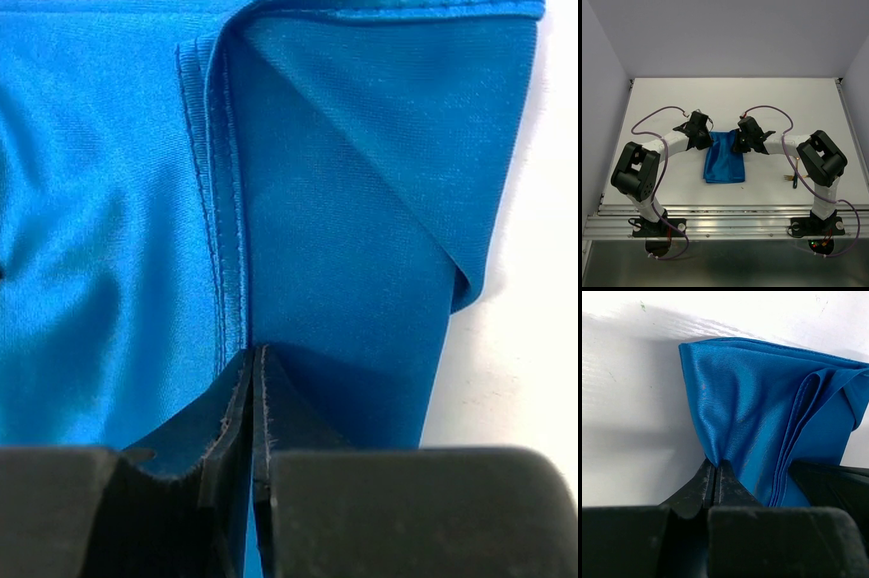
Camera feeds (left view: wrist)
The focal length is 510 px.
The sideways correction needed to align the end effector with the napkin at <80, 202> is 49 millimeters left.
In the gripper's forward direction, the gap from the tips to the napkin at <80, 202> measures 30 millimeters.
